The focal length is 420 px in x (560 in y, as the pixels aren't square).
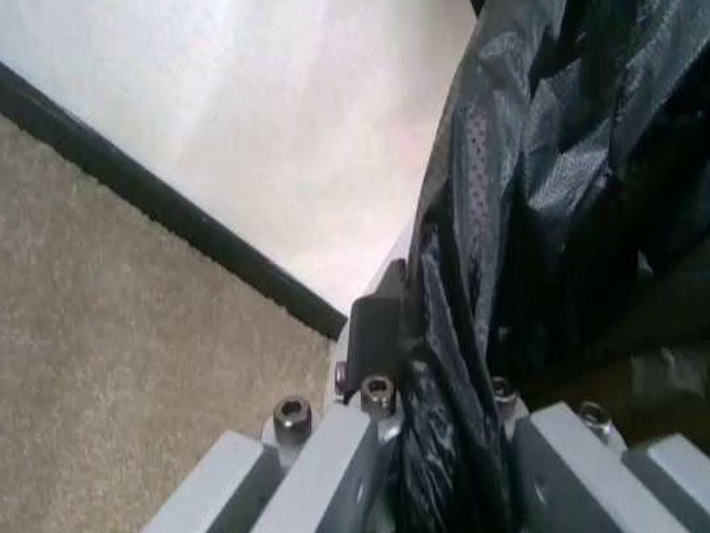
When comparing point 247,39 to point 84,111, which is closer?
point 247,39

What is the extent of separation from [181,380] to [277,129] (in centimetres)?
24.4

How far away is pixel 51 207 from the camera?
1.452ft

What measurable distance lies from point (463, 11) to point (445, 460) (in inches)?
11.81

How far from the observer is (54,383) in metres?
0.40

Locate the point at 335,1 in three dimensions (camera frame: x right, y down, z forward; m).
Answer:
(-0.015, -0.152, 0.330)

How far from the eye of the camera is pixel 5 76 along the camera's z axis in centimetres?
40.6

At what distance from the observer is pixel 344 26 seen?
1.121ft

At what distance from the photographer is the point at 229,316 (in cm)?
55.4

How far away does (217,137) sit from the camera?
0.43m

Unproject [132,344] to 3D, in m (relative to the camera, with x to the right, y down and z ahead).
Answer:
(-0.239, 0.063, 0.462)

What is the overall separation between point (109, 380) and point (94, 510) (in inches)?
3.64

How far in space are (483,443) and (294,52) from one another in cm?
33.1

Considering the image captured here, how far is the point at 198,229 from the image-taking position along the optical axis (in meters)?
0.52

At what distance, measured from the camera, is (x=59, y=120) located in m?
0.43

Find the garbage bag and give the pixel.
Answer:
(573,182)

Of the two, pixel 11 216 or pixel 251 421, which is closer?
pixel 11 216

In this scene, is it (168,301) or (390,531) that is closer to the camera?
(390,531)
